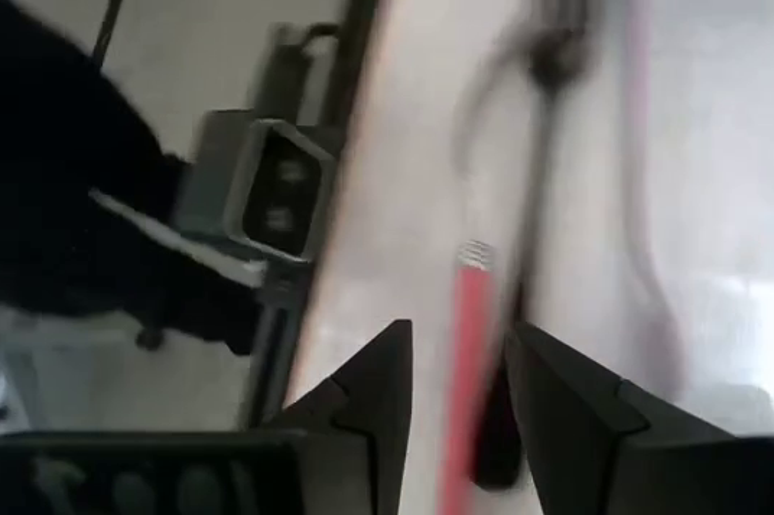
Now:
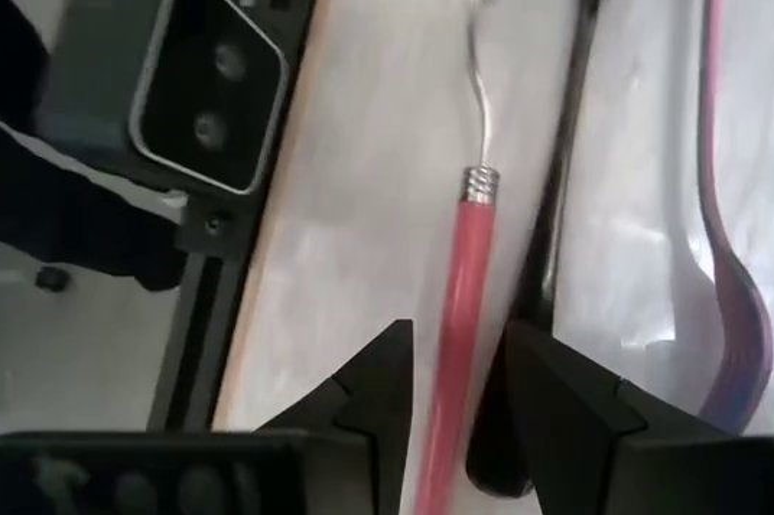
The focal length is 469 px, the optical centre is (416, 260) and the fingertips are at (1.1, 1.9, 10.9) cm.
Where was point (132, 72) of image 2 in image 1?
[229, 186]
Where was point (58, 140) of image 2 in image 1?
[184, 230]
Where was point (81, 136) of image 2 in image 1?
[200, 227]
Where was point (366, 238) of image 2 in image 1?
[391, 293]
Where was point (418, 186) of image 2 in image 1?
[428, 257]
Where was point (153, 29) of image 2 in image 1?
[242, 158]
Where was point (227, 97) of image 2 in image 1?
[293, 195]
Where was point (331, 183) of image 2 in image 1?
[364, 254]
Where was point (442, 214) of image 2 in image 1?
[447, 278]
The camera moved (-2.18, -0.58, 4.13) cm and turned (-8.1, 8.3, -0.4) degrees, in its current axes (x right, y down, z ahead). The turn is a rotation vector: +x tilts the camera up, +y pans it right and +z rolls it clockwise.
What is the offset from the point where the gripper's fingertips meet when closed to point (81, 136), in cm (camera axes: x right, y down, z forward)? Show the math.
Match in image 1: (200, 227)
Lens distortion: small
With the camera's turn undone = (200, 227) rotated by (8.1, -8.3, 0.4) degrees = (106, 151)
Shift in x = 106 - 81 = 25 px
Pixels from centre = 106 - 416 = -310 px
Depth = (focal length * move right - pixels from centre * move ahead) / shift = (469 * (-2.18) - (-310) * 4.13) / 25 = (-1022.42 - (-1280.3)) / 25 = 257.88 / 25 = 10.3 cm
Right of the camera = (x - centre x) * depth / focal length = (81 - 416) * 10.3 / 469 = -7.4 cm
Down from the camera = (y - centre y) * depth / focal length = (136 - 260) * 10.3 / 469 = -2.7 cm
Offset = (right, down, depth) - fingertips = (-7.4, -2.7, 10.3) - (1.1, 1.9, 10.9) = (-8.5, -4.6, -0.6) cm
Between the fingers? no
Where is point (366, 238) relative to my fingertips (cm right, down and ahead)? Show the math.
Match in image 1: (391, 293)
Lens distortion: small
With the camera's turn undone = (391, 293) rotated by (8.1, -8.3, 0.4) degrees = (322, 226)
Shift in x = 322 - 366 = -44 px
Pixels from centre = 322 - 416 = -94 px
Depth = (focal length * move right - pixels from centre * move ahead) / shift = (469 * (-2.18) - (-94) * 4.13) / (-44) = (-1022.42 - (-388.22)) / (-44) = -634.2 / (-44) = 14.4 cm
Right of the camera = (x - centre x) * depth / focal length = (366 - 416) * 14.4 / 469 = -1.5 cm
Down from the camera = (y - centre y) * depth / focal length = (238 - 260) * 14.4 / 469 = -0.7 cm
Offset = (right, down, depth) - fingertips = (-1.5, -0.7, 14.4) - (1.1, 1.9, 10.9) = (-2.6, -2.6, 3.5) cm
Between the fingers? no
